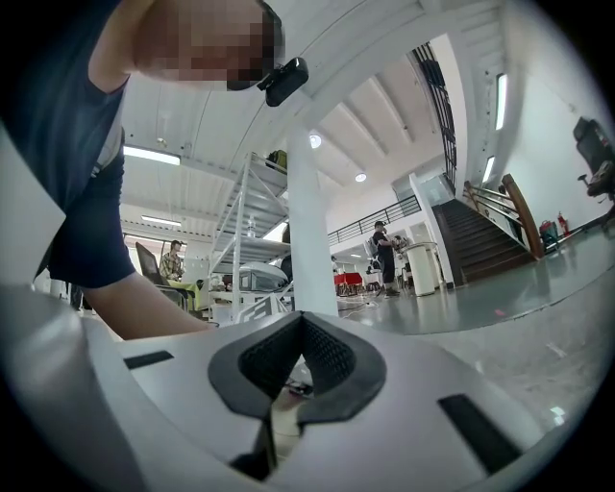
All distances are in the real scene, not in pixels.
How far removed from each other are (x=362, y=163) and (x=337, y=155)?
4.893 ft

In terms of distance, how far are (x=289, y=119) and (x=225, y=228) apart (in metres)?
1.824

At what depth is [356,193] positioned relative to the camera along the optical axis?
7432mm

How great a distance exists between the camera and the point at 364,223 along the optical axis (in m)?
6.896

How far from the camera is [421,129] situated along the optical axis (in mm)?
4345

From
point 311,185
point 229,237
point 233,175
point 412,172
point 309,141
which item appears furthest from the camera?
point 412,172

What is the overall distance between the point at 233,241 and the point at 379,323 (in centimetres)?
131.4

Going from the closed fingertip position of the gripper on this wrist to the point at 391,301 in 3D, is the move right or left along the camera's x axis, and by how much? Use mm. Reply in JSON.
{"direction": "right", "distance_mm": 1283}

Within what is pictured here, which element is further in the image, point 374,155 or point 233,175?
point 374,155

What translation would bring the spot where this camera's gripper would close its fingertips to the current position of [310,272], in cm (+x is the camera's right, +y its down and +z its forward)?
(3.9, 16.3, 94.0)

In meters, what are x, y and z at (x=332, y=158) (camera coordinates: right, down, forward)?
(1.188, -3.798, 5.925)

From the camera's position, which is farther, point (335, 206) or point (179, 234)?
point (335, 206)

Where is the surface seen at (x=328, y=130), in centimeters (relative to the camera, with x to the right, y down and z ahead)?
(82.1, -425.4, 465.9)

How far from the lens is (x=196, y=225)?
4.326 metres

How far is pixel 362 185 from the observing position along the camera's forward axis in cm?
713.2

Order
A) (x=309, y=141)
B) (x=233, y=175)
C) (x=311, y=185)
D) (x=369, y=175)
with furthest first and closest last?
(x=369, y=175)
(x=233, y=175)
(x=309, y=141)
(x=311, y=185)

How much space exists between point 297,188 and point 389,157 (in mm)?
7267

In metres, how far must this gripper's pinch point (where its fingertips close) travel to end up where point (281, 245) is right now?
1.159

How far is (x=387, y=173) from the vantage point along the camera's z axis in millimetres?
6054

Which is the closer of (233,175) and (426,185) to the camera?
(233,175)

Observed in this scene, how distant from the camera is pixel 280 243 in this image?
1.219m

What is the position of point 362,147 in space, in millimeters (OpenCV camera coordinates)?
(2467, -4180, 5476)

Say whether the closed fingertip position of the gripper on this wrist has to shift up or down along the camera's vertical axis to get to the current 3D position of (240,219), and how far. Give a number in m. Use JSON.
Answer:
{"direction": "up", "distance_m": 0.235}

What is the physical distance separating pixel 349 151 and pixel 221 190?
5.455 metres

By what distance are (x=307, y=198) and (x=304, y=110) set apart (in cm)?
143.4

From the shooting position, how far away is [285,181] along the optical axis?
1.696 m

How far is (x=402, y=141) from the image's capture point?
16.652 ft
